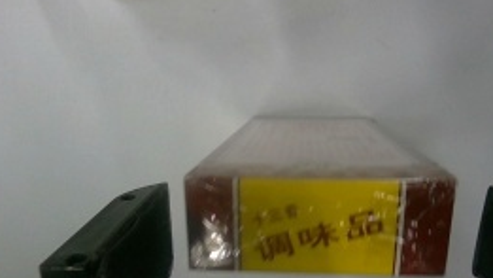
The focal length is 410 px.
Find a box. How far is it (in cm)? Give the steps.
Pixel: (314, 199)
Edge pixels: (185, 191), (451, 199)
Apparent span = √((451 − 185)² + (199 − 191)²) = 266 px
Actual span ≈ 5.7 cm
Distance from the camera = focal length × actual span ÷ apparent span = 410 × 5.7 ÷ 266 = 8.8 cm
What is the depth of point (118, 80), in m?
0.203
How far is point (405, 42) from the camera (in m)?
0.191
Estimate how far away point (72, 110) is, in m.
0.209
